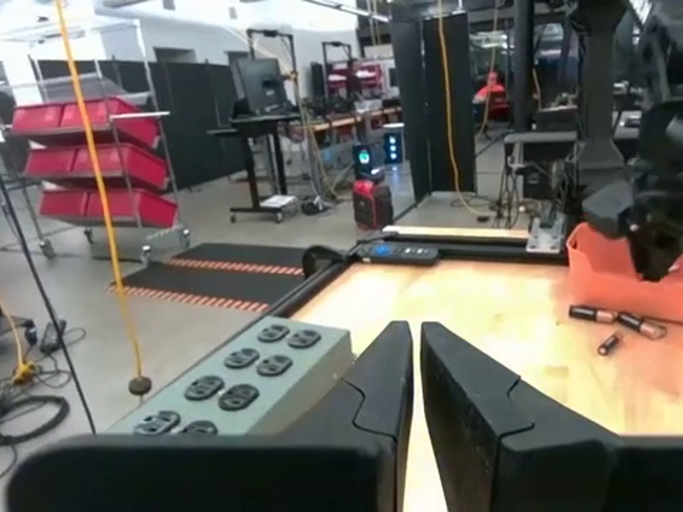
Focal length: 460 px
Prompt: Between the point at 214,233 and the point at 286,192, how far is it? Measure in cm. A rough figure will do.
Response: 104 centimetres

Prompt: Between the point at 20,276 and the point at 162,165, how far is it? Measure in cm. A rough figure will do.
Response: 133 centimetres

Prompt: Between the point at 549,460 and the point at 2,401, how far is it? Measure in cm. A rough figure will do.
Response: 261 centimetres

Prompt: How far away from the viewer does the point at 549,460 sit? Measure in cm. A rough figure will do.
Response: 5 centimetres

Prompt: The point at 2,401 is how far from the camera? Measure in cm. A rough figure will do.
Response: 210 centimetres

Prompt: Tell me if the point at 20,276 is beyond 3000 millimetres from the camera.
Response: Yes

